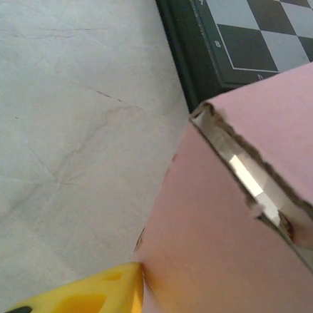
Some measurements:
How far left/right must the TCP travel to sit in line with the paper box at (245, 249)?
Right by 1.0 cm
